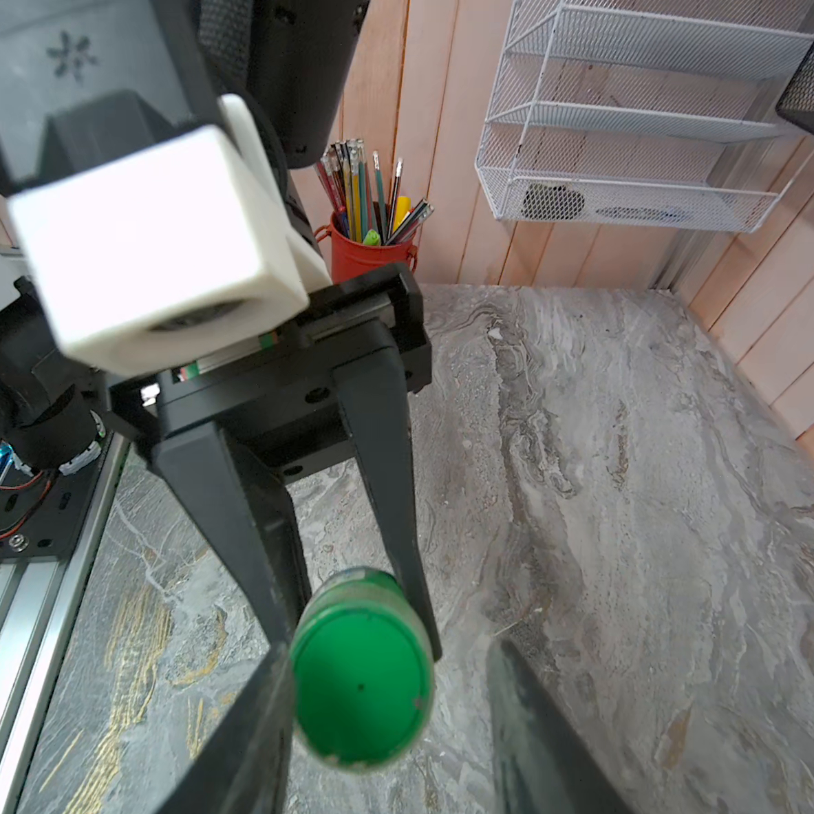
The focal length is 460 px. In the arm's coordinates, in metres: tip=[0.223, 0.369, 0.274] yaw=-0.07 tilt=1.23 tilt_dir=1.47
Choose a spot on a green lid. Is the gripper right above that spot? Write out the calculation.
Green lid: pixel (360, 689)
Where the gripper would land: (399, 670)
Offset right in the image ≈ -0.008 m
Offset up in the image ≈ -0.004 m
Image right, in the arm's axes = (cos(yaw), sin(yaw)) = (cos(-0.07), sin(-0.07)) = (0.998, -0.070)
Image up, in the arm's axes = (-sin(yaw), cos(yaw)) = (0.070, 0.998)
Move = offset right · image right + offset up · image up = -0.008 · (0.998, -0.070) + (-0.004) · (0.070, 0.998) = (-0.008, -0.003) m
Goal = tip + move = (0.223, 0.369) + (-0.008, -0.003) = (0.215, 0.366) m
Length of the move = √((-0.008)² + (-0.003)²) = 0.009 m
Lined up (within 0.02 m)? 0.009 < 0.02, so yes
